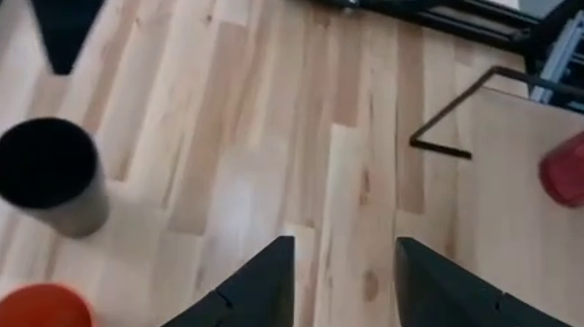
- dist the spot at 148,274 to the spot at 132,52 in inches? Number only.
= 10.5
- which is deeper the spot at 367,107 or the spot at 488,149
= spot at 367,107
- What's the depth to the spot at 148,274 in inches? Number only.
= 17.6
- Which of these is closer to the viewer: the spot at 2,188 or the spot at 132,52?
= spot at 2,188
- Find out if the spot at 334,241 is farther than 50 in from the camera
Write 1 for yes and 0 for no.
= 0
